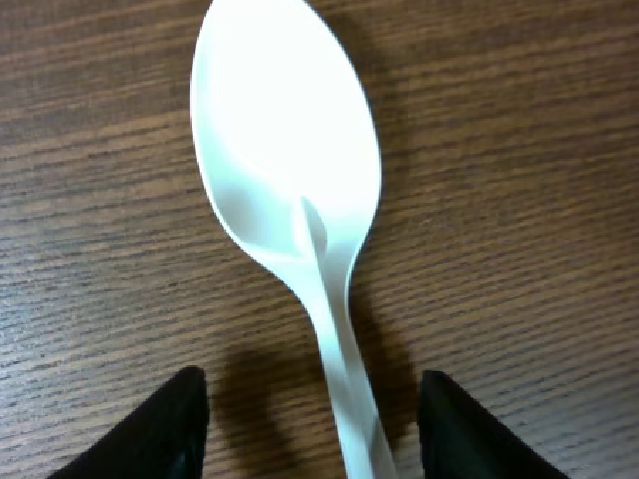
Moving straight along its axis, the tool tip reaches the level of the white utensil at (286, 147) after 3 cm.
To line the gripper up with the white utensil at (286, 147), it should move 1 cm left and 4 cm up.
